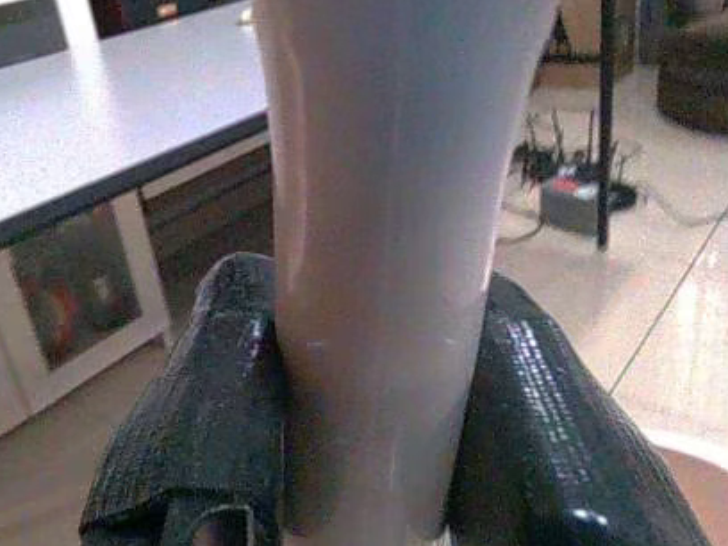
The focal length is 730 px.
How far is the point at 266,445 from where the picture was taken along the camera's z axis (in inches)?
2.48

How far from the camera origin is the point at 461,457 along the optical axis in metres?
0.076

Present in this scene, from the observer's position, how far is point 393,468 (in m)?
0.074

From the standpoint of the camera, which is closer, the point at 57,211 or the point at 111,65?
the point at 57,211

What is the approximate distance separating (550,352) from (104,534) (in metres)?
0.048

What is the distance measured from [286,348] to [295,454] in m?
0.011

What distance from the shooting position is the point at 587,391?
0.073m

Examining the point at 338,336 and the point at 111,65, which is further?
the point at 111,65

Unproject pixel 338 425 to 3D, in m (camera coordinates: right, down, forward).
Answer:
(-0.003, 0.015, 0.071)

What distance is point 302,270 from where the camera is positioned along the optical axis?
6.4 cm

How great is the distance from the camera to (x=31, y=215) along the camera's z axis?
47.9 cm

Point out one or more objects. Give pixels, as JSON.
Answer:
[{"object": "grey-white broom handle", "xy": [409, 82]}]

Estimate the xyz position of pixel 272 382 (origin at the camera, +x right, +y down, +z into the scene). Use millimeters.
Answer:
(-9, 10, 69)

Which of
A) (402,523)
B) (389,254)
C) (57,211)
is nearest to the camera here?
(389,254)

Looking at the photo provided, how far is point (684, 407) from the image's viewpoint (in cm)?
113.6

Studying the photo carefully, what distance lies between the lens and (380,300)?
0.062 m

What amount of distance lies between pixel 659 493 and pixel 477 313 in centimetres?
2.1
